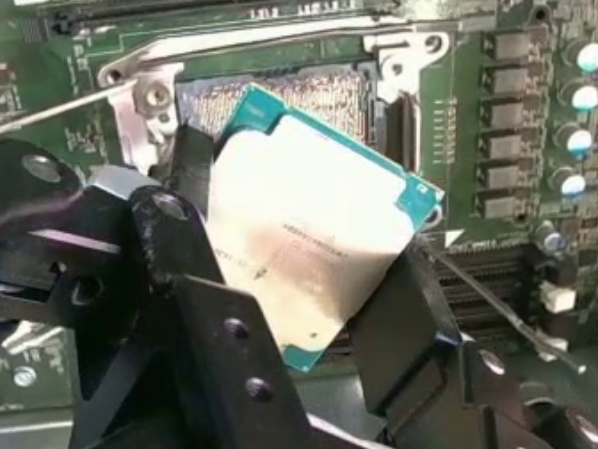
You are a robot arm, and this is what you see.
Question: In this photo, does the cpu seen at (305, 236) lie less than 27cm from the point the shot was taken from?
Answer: Yes.

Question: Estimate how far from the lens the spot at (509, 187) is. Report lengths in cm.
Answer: Approximately 23.6cm.

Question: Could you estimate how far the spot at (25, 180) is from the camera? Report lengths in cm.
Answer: Approximately 9.7cm.

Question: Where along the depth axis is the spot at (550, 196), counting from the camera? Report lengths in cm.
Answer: Approximately 24.3cm.

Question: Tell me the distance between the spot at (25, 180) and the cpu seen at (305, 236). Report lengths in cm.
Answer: Approximately 6.1cm.

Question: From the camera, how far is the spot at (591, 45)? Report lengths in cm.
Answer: Approximately 21.3cm.

